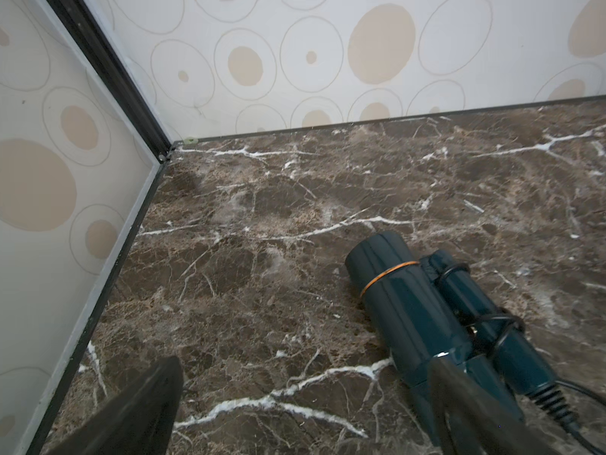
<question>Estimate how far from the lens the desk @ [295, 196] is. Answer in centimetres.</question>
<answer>~38.0 centimeters.</answer>
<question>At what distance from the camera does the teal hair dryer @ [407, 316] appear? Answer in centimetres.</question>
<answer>~21.5 centimeters.</answer>
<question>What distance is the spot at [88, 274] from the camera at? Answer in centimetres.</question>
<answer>~37.3 centimeters.</answer>
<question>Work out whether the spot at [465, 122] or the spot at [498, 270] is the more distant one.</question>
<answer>The spot at [465, 122].</answer>
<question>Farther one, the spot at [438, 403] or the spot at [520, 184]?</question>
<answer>The spot at [520, 184].</answer>
